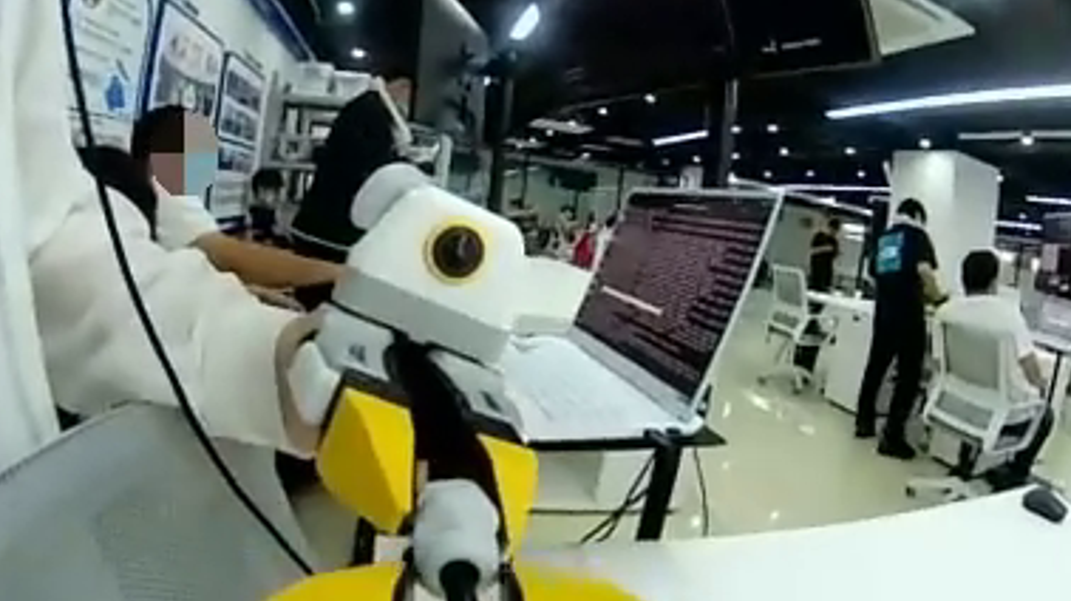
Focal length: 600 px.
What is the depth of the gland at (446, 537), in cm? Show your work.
True span ≈ 2.0 cm
Endpoints: (408, 541), (496, 534)
Span in pixels = sqrt((496 - 408)^2 + (541 - 534)^2) = 88 px
Distance from the camera = focal length * true span / span in pixels = 600 * 2.0 / 88 = 13.6 cm
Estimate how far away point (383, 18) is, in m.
4.05
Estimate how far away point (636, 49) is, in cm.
66.5
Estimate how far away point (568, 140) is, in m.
4.65
